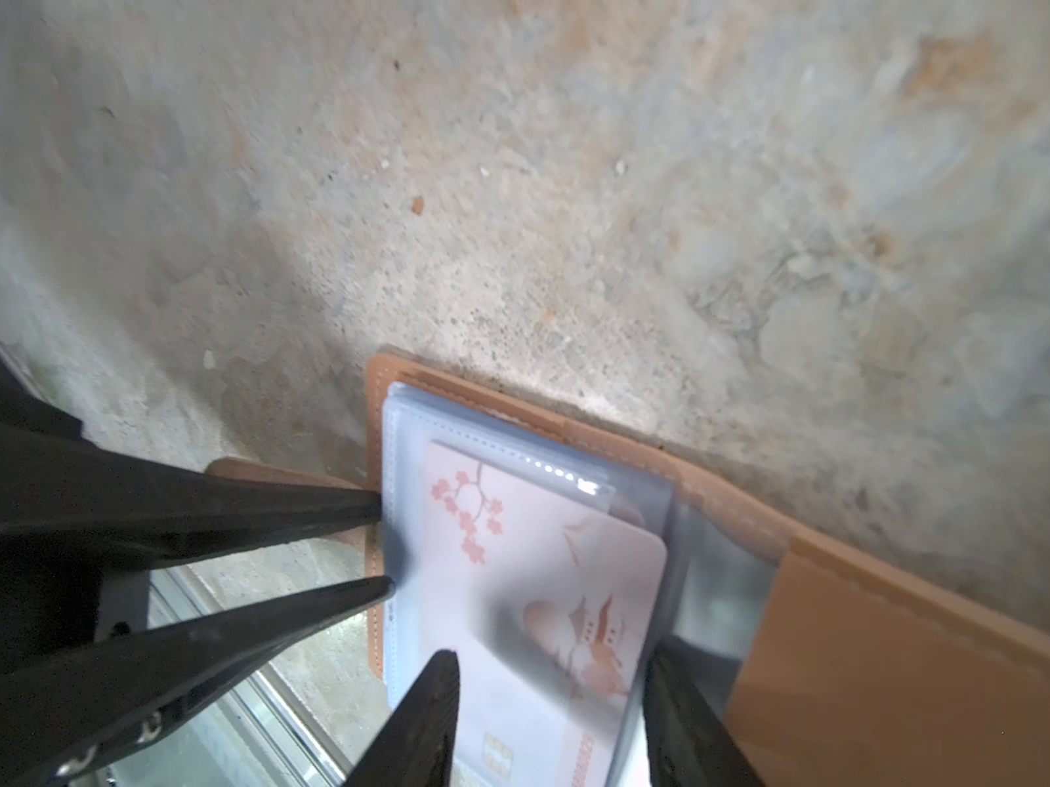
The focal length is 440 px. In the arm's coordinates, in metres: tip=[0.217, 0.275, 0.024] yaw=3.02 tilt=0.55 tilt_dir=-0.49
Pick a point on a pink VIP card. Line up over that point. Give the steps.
Pink VIP card: at (522, 544)
Where the gripper would land: (563, 648)
Error right in the picture ≈ -0.012 m
Error up in the picture ≈ 0.021 m
Picture right, in the arm's axes = (cos(yaw), sin(yaw)) = (cos(3.02), sin(3.02)) = (-0.993, 0.121)
Picture up, in the arm's axes = (-sin(yaw), cos(yaw)) = (-0.121, -0.993)
Move = error right × picture right + error up × picture up = -0.012 × (-0.993, 0.121) + 0.021 × (-0.121, -0.993) = (0.009, -0.022) m
Target = tip + move = (0.217, 0.275) + (0.009, -0.022) = (0.226, 0.253) m
Distance to move = √(0.009² + (-0.022)²) = 0.024 m
Lined up already (within 0.02 m)? 0.024 ≥ 0.02, so no
